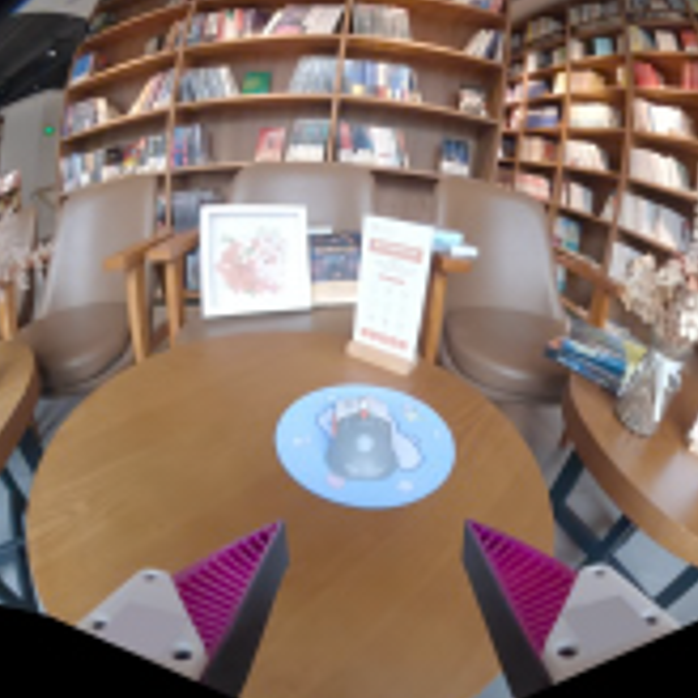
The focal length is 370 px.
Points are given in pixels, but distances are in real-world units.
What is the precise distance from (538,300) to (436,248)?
56.2 centimetres

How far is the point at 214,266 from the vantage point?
87.7 cm

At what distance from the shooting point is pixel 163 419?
412mm

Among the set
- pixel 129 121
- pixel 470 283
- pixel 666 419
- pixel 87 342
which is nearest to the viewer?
pixel 666 419

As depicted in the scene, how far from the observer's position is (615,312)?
213.9 cm

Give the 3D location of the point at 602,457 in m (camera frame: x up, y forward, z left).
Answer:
(-0.142, 0.407, -0.345)

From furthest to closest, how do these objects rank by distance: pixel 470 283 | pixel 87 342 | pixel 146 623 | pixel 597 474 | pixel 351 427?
pixel 470 283, pixel 87 342, pixel 597 474, pixel 351 427, pixel 146 623

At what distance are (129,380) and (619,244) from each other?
8.742ft

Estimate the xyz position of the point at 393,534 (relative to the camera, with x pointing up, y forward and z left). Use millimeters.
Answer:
(-162, 298, -38)

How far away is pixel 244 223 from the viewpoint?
0.897 m

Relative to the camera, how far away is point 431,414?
453 millimetres

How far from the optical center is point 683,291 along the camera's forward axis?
31.9cm

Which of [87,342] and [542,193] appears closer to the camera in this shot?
[87,342]

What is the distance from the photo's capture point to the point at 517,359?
82.9cm

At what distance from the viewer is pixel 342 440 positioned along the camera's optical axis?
1.171ft

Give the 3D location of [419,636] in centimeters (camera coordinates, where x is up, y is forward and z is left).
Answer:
(-20.9, 21.0, -4.8)

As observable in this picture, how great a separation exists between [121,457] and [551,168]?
356.3 cm

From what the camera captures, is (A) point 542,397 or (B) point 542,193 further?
(B) point 542,193

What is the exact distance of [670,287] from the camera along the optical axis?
34.0 centimetres

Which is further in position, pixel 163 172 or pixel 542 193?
pixel 542 193

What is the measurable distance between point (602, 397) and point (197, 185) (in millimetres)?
2196

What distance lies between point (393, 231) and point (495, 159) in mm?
1658

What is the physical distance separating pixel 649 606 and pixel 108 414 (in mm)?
530
